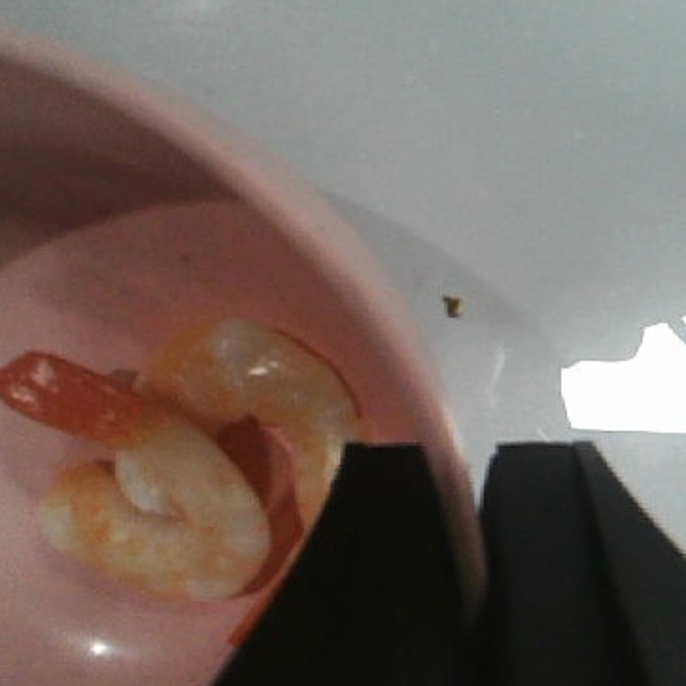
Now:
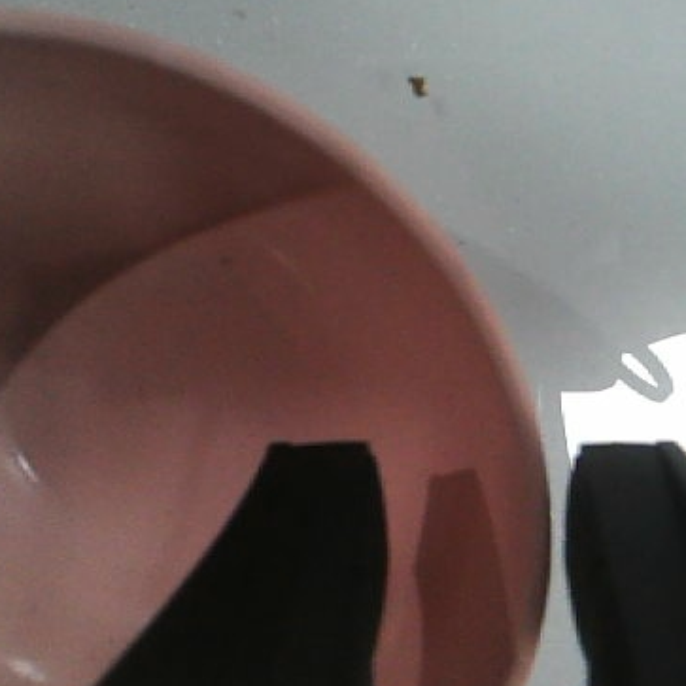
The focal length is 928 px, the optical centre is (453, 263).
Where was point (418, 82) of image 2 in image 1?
[453, 303]
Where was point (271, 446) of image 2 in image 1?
on the gripper
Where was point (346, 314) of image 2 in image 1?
hidden
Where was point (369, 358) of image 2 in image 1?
hidden
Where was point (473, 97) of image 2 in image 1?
[509, 323]
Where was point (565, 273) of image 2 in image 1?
hidden
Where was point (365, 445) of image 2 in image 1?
on the gripper
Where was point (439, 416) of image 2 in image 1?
hidden
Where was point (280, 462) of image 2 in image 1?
on the gripper
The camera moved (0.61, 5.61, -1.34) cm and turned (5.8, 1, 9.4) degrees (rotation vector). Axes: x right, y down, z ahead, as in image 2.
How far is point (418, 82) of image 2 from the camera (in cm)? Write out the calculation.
Same point in image 1: (453, 303)
Lens distortion: small
Corrected for the turn = (453, 303) rotated by (-5.8, -1, -9.4) degrees = (451, 398)
Shift in y = 398 - 82 = 316 px
Pixels from centre = 398 - 263 = 135 px
Depth = (focal length * move down - pixels from centre * move ahead) / shift = (928 * 5.61 - 135 * (-1.34)) / 316 = (5206.08 - (-180.9)) / 316 = 5386.98 / 316 = 17.0 cm
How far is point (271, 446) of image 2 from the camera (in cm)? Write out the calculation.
Same point in image 1: it moves with the camera, so can't triangulate
Depth by eye ~ 10.7 cm
